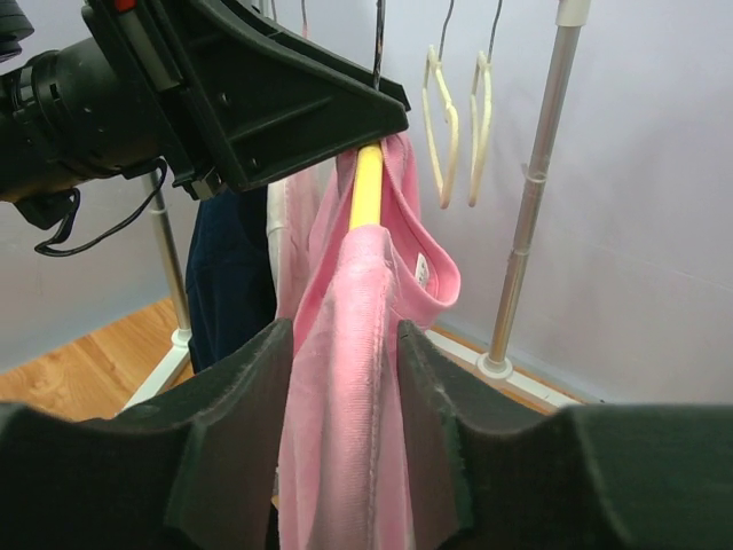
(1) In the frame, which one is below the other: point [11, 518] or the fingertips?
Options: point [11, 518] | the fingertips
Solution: point [11, 518]
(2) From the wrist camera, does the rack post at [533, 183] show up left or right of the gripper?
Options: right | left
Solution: right
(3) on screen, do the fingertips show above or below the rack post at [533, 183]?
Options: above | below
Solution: below
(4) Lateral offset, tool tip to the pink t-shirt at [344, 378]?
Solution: right by 0.1 centimeters
